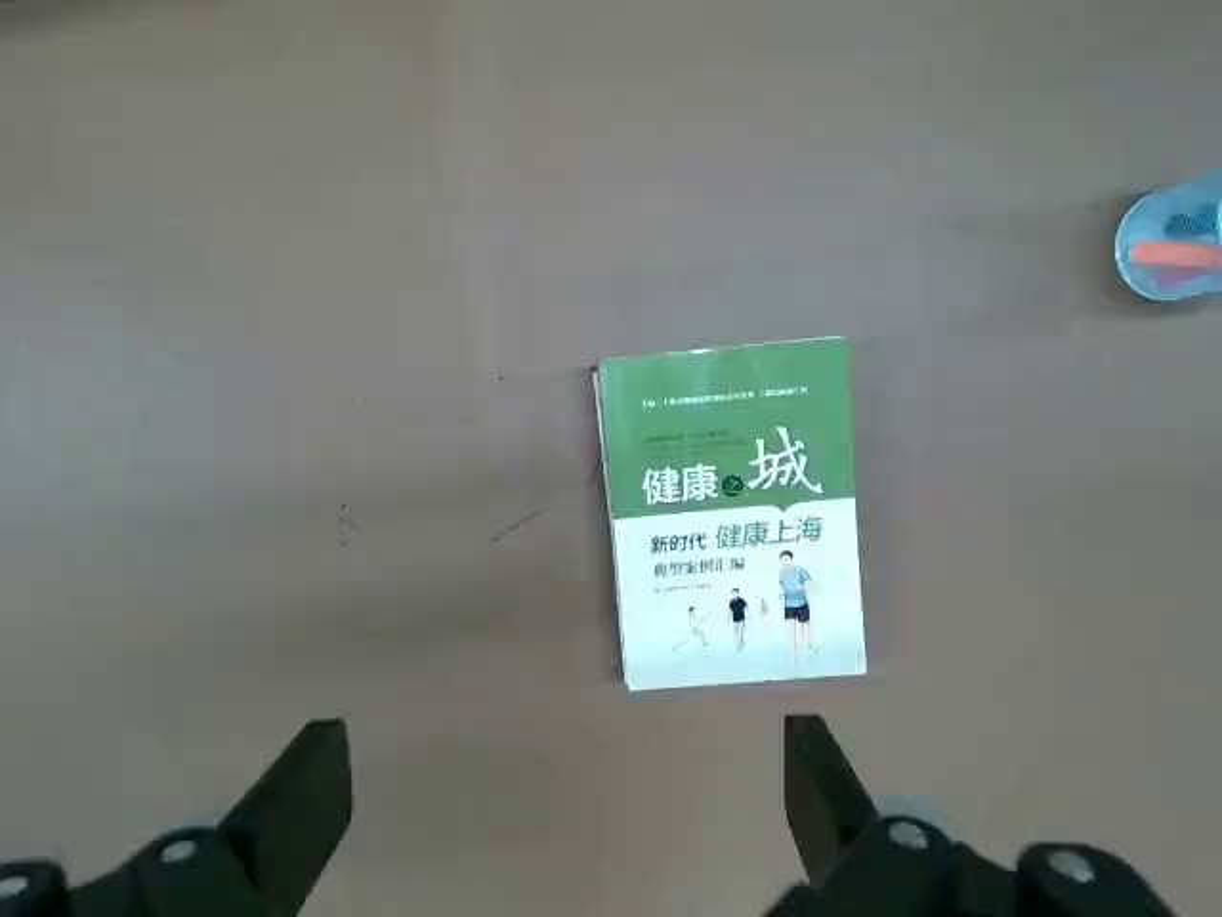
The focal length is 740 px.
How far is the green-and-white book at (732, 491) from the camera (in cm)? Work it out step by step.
Physical size ≈ 24.0 cm
Edges: (720, 348), (749, 683)
Size in the image = sqrt((749 - 720)^2 + (683 - 348)^2) = 336 px
Depth = focal length * physical size / size in the image = 740 * 24.0 / 336 = 52.9 cm
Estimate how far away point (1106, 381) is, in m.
0.56
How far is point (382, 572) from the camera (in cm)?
56.7
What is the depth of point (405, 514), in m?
0.56
